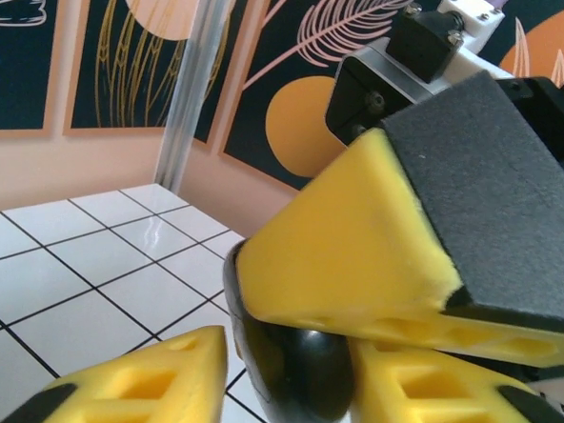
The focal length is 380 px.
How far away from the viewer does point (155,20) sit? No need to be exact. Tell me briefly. The camera sees point (155,20) at a depth of 610 millimetres.
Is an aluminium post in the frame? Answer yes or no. Yes
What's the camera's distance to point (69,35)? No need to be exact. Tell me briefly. The photo places point (69,35) at a depth of 498 millimetres.
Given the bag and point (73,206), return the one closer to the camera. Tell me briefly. I can't see the bag here.
